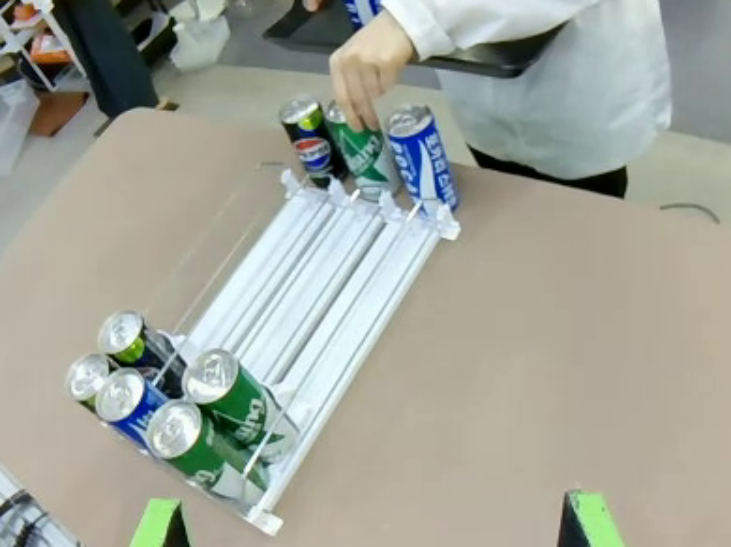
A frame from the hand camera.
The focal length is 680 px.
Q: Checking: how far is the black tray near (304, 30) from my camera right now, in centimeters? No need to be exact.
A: 84 centimeters
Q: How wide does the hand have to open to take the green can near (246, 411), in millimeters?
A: 51 millimeters
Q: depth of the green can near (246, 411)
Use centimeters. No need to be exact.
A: 56 centimeters
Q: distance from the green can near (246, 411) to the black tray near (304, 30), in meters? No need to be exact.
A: 0.52 meters
